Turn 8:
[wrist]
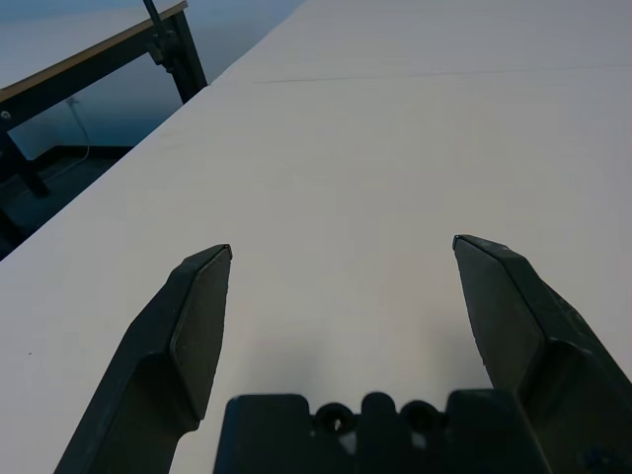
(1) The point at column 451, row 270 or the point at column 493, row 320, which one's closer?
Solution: Comparing the point at column 493, row 320 with the point at column 451, row 270, the nearer to the camera is the point at column 493, row 320.
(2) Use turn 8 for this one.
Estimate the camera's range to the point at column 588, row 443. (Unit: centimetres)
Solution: Relative to the camera, the point at column 588, row 443 sits at a depth of 6.9 cm.
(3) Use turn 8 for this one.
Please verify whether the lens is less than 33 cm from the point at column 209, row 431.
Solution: Yep
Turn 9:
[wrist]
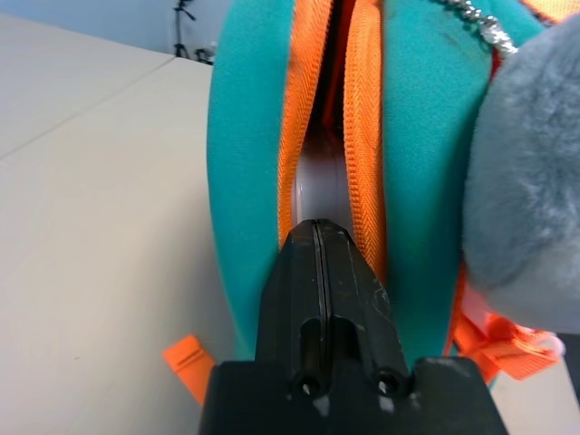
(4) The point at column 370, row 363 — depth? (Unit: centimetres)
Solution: The depth of the point at column 370, row 363 is 6.5 cm.
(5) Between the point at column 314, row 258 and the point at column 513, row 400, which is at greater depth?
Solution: Given the point at column 314, row 258 and the point at column 513, row 400, the farther one from the lens is the point at column 513, row 400.
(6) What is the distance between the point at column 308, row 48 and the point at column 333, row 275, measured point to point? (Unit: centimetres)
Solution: The distance from the point at column 308, row 48 to the point at column 333, row 275 is 6.1 cm.
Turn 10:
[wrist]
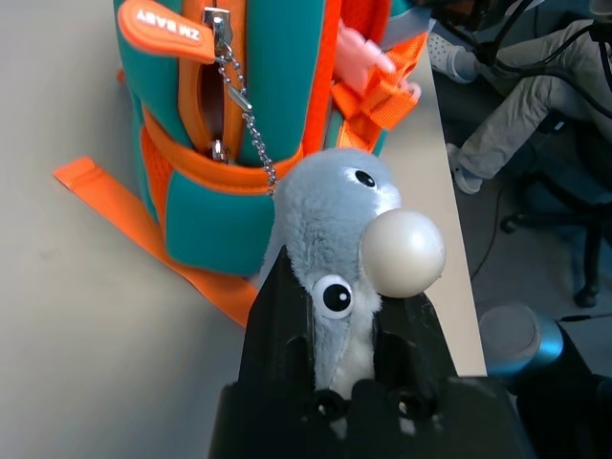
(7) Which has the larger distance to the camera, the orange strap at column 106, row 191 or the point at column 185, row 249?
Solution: Depth comparison of the orange strap at column 106, row 191 and the point at column 185, row 249: the farther is the orange strap at column 106, row 191.
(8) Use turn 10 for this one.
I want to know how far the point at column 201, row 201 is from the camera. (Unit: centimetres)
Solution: The z-distance from the camera to the point at column 201, row 201 is 17.1 cm.
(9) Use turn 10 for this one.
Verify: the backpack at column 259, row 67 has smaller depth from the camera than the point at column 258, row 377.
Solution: Nope
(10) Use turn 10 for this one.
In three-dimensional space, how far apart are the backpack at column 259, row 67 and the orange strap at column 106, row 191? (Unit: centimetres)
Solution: A straight line from the backpack at column 259, row 67 to the orange strap at column 106, row 191 would be 17.1 cm long.
